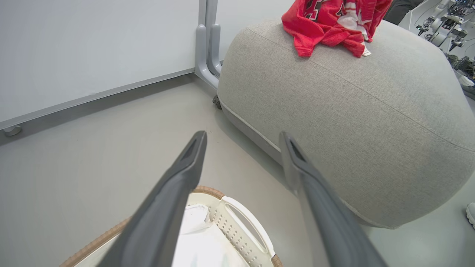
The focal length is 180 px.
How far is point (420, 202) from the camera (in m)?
0.30
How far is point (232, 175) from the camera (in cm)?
50.9
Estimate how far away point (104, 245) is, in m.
0.24
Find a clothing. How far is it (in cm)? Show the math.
Position in the image: (323, 25)
Edges: (284, 29), (376, 29)
Apparent size = 376 - 284 = 92 px
Real size ≈ 18.7 cm
Depth = focal length × real size / apparent size = 180 × 18.7 / 92 = 36.6 cm
